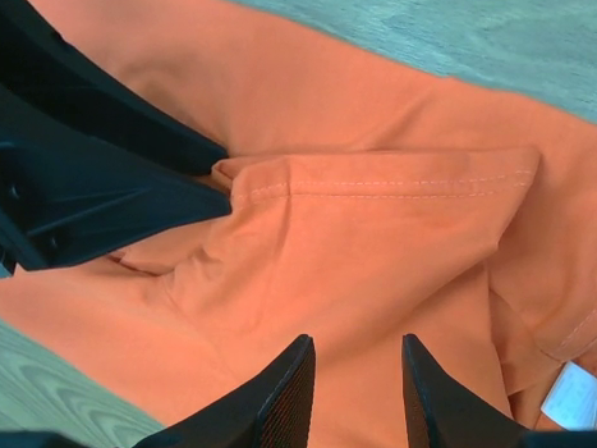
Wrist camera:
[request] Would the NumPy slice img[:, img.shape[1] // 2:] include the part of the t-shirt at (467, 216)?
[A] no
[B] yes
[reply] [B] yes
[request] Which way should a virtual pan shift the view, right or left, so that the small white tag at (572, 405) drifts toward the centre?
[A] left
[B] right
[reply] [B] right
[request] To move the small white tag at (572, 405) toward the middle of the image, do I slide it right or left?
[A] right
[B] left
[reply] [B] left
